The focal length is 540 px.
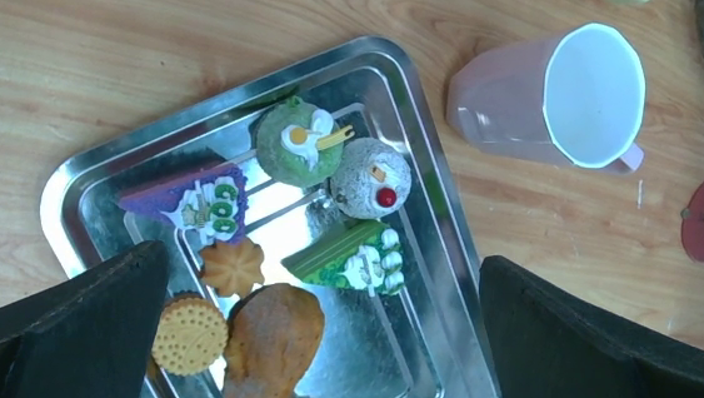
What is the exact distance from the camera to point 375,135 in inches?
15.04

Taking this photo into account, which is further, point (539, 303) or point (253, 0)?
point (253, 0)

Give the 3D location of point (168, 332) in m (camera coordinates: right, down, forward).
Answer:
(-0.113, 0.082, 0.325)

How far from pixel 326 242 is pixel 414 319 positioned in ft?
0.338

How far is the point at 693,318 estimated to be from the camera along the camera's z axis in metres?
0.565

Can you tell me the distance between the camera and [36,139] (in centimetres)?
29.3

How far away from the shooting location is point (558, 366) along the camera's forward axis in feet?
0.333

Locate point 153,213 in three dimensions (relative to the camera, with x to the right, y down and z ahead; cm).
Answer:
(-11.1, 0.8, 29.6)

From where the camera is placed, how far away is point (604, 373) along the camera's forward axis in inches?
3.35

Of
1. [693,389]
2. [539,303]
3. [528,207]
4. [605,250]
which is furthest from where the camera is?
[605,250]

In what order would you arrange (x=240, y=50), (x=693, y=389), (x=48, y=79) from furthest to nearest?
(x=240, y=50) → (x=48, y=79) → (x=693, y=389)

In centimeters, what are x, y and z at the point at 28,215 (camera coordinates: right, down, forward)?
(-18.4, 1.0, 29.5)

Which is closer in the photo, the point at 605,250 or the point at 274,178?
the point at 274,178

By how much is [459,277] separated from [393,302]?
0.059 meters

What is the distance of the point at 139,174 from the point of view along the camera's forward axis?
1.039 feet

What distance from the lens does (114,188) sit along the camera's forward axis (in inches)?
12.26

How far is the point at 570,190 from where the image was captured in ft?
1.551

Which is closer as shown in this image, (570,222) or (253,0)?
(253,0)

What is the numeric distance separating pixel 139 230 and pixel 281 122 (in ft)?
0.357

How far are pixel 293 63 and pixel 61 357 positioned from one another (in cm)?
28.9

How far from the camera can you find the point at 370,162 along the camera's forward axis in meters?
0.350

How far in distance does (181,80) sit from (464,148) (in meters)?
0.215

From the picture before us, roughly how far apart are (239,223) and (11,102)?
0.466 ft
